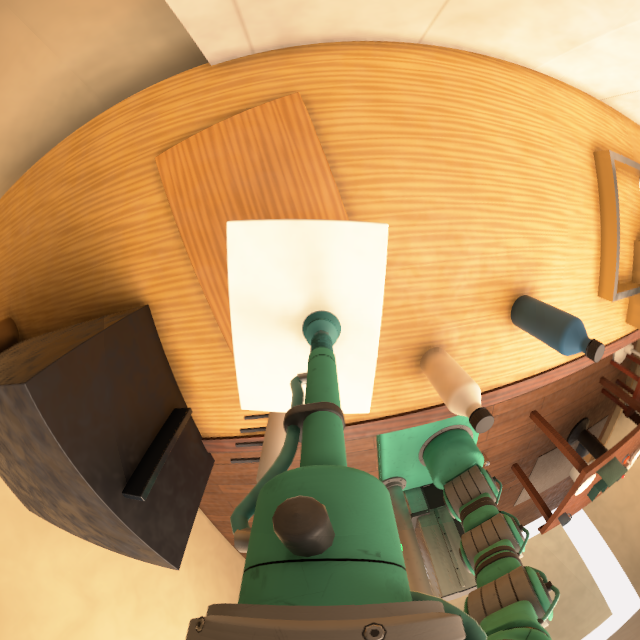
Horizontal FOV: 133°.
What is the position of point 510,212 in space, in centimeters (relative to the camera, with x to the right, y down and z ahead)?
(36.1, -20.3, 40.6)

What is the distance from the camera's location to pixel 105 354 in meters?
0.312

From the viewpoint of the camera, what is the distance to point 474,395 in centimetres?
34.8

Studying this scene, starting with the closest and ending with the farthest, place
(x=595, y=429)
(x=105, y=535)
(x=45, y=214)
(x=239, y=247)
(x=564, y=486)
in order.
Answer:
(x=239, y=247), (x=105, y=535), (x=45, y=214), (x=595, y=429), (x=564, y=486)

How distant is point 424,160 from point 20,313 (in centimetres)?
103.6

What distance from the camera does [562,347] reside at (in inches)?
12.86

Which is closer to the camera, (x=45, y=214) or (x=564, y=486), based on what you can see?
(x=45, y=214)

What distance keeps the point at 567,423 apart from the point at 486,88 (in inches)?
123.40

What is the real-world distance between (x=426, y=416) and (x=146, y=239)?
2.135 ft

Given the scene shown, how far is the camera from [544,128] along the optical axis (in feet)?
1.117

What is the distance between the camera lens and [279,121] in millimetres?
341

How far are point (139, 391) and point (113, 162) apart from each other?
42.4cm

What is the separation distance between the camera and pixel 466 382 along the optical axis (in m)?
0.364

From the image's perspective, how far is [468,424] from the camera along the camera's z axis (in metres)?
0.644

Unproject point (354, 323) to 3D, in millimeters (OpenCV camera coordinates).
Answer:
(29, 3, 230)

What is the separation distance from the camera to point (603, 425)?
2003 millimetres

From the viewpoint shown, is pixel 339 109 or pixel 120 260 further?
pixel 120 260

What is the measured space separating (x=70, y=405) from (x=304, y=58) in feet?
2.026

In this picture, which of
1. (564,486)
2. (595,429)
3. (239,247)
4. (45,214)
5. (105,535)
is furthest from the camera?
(564,486)

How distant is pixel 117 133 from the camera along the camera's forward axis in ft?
1.096

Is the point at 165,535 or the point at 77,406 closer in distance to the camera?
the point at 77,406

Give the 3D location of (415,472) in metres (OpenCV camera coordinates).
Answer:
(0.283, 0.452, 0.697)

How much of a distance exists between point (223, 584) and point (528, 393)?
343.3 centimetres
